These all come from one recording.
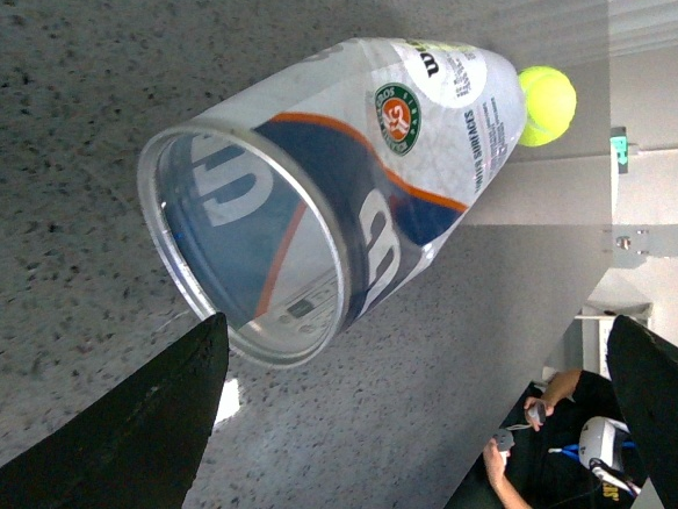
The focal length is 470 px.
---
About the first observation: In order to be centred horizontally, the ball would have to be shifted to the left.
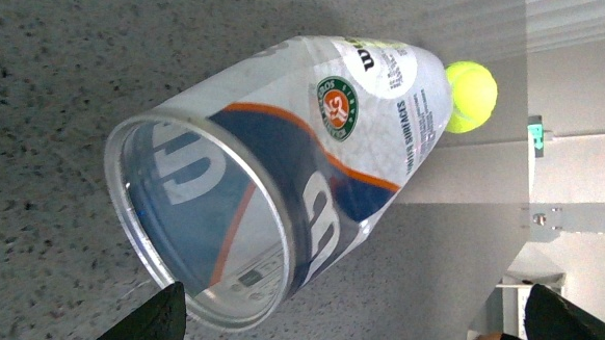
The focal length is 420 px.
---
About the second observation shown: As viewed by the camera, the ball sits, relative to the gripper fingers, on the right.
